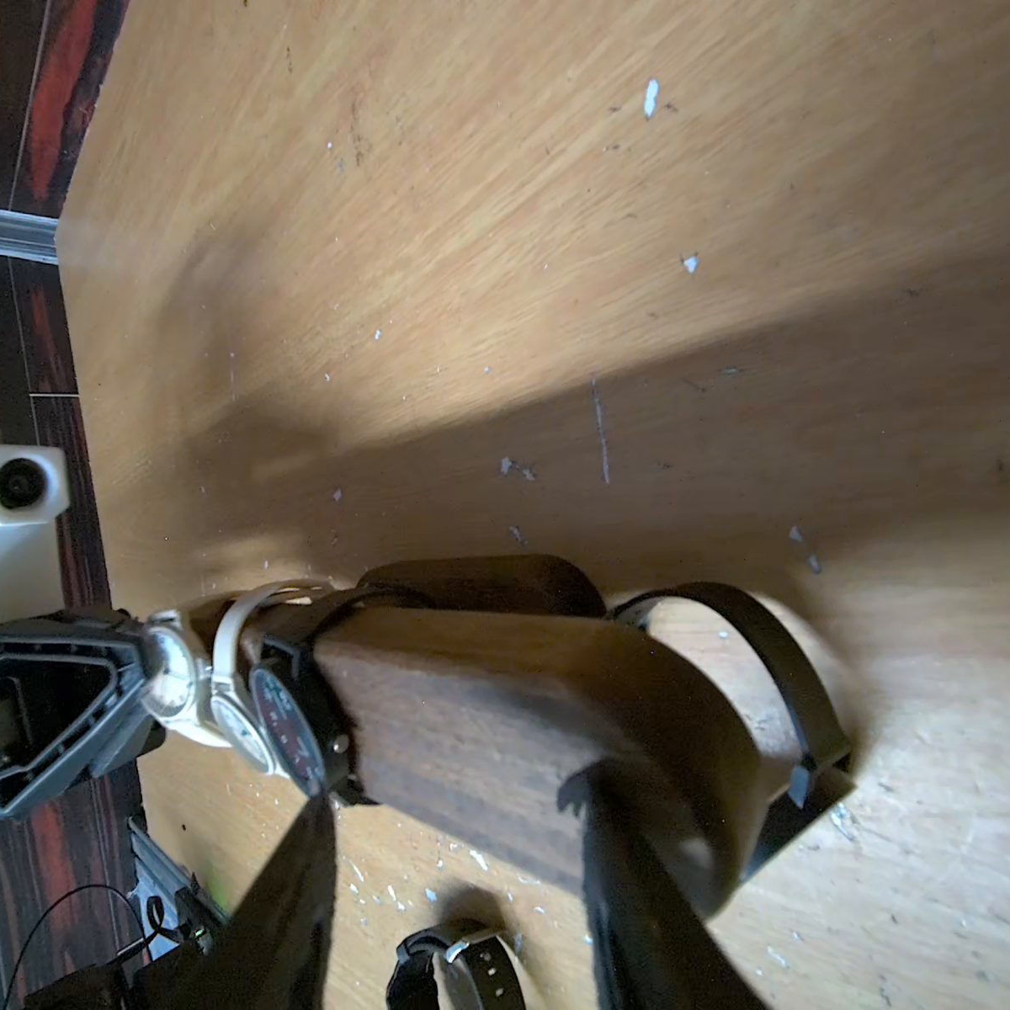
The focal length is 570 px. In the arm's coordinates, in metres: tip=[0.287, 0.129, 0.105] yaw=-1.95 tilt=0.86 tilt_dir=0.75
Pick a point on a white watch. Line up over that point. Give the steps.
White watch: at (172, 678)
Spot straight below the gripper: (503, 786)
Offset right in the picture ≈ -0.142 m
Offset up in the picture ≈ -0.023 m (measured parallel to the ground, though from here the point appears above the landing spot)
Picture right, in the arm's axes = (cos(yaw), sin(yaw)) = (cos(-1.95), sin(-1.95)) = (-0.370, -0.929)
Picture up, in the arm's axes = (-sin(yaw), cos(yaw)) = (0.929, -0.370)
Move = offset right · picture right + offset up · picture up = -0.142 · (-0.370, -0.929) + (-0.023) · (0.929, -0.370) = (0.031, 0.140) m
Goal = tip + move = (0.287, 0.129) + (0.031, 0.140) = (0.318, 0.269) m
Length of the move = √(0.031² + 0.140²) = 0.143 m
Lined up before the move (within 0.02 m)? 0.143 ≥ 0.02, so no
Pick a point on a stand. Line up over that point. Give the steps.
Stand: at (502, 716)
Spot straight below the gripper: (503, 786)
Offset right in the picture ≈ 0.001 m
Offset up in the picture ≈ 0.013 m
Picture right, in the arm's axes = (cos(yaw), sin(yaw)) = (cos(-1.95), sin(-1.95)) = (-0.370, -0.929)
Picture up, in the arm's axes = (-sin(yaw), cos(yaw)) = (0.929, -0.370)
Move = offset right · picture right + offset up · picture up = 0.001 · (-0.370, -0.929) + 0.013 · (0.929, -0.370) = (0.012, -0.006) m
Goal = tip + move = (0.287, 0.129) + (0.012, -0.006) = (0.299, 0.123) m
Length of the move = √(0.012² + (-0.006)²) = 0.013 m
Lined up before the move (within 0.02 m)? 0.013 < 0.02, so yes
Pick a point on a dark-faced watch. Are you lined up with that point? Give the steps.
Dark-faced watch: at (294, 736)
Spot straight below the gripper: (503, 786)
Offset right in the picture ≈ -0.064 m
Offset up in the picture ≈ -0.015 m (measured parallel to the ground, though from here the point appears above the landing spot)
Picture right, in the arm's axes = (cos(yaw), sin(yaw)) = (cos(-1.95), sin(-1.95)) = (-0.370, -0.929)
Picture up, in the arm's axes = (-sin(yaw), cos(yaw)) = (0.929, -0.370)
Move = offset right · picture right + offset up · picture up = -0.064 · (-0.370, -0.929) + (-0.015) · (0.929, -0.370) = (0.010, 0.065) m
Goal = tip + move = (0.287, 0.129) + (0.010, 0.065) = (0.297, 0.194) m
Length of the move = √(0.010² + 0.065²) = 0.066 m
Lined up (within 0.02 m)? 0.066 ≥ 0.02, so no
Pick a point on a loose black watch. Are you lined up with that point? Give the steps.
Loose black watch: at (456, 970)
Spot straight below the gripper: (503, 786)
Offset right in the picture ≈ -0.082 m
Offset up in the picture ≈ -0.146 m
Picture right, in the arm's axes = (cos(yaw), sin(yaw)) = (cos(-1.95), sin(-1.95)) = (-0.370, -0.929)
Picture up, in the arm's axes = (-sin(yaw), cos(yaw)) = (0.929, -0.370)
Move = offset right · picture right + offset up · picture up = -0.082 · (-0.370, -0.929) + (-0.146) · (0.929, -0.370) = (-0.105, 0.130) m
Goal = tip + move = (0.287, 0.129) + (-0.105, 0.130) = (0.182, 0.259) m
Length of the move = √((-0.105)² + 0.130²) = 0.167 m
Lined up (within 0.02 m)? 0.167 ≥ 0.02, so no
